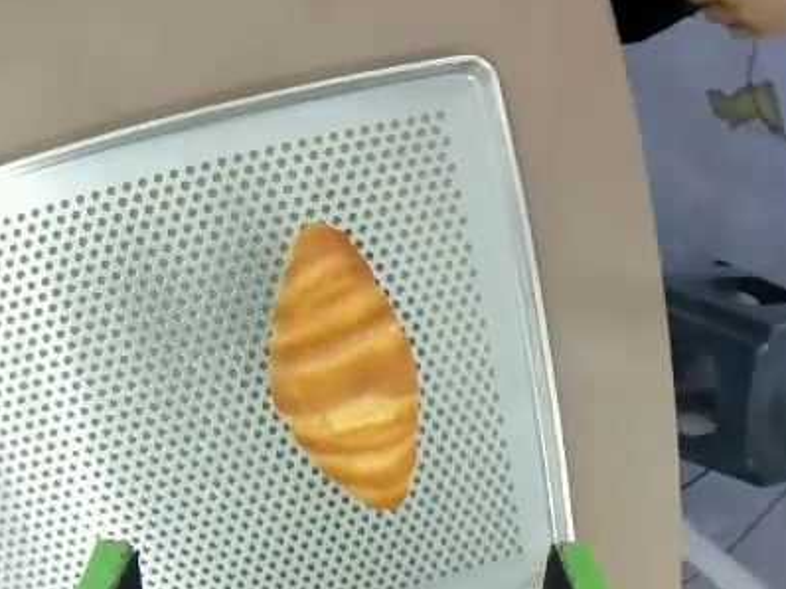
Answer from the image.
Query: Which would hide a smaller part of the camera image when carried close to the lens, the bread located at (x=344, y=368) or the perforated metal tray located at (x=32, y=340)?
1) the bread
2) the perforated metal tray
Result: 1)
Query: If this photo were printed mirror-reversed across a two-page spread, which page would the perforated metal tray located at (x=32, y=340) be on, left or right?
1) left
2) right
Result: 2)
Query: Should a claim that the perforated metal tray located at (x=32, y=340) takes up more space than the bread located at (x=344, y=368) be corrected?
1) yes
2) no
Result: 2)
